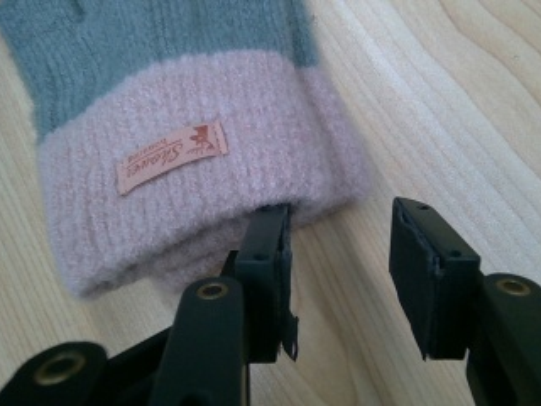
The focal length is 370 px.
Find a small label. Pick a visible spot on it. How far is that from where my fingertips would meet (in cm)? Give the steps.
Where the fingertips would meet: at (339, 224), depth ≈ 11.2 cm
Small label: at (195, 142), depth ≈ 11.1 cm
Ahead = object depth - fingertip depth = 11.1 - 11.2 = -0.1 cm
Right of the fingertips ≈ -4.4 cm
Down from the fingertips ≈ -2.5 cm
Straight-line distance = sqrt(ahead^2 + right^2 + down^2) = sqrt((-0.1)^2 + (-4.4)^2 + (-2.5)^2) = 5.1 cm
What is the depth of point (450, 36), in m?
0.142
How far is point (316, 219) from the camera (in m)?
0.130
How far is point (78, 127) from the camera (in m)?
0.125
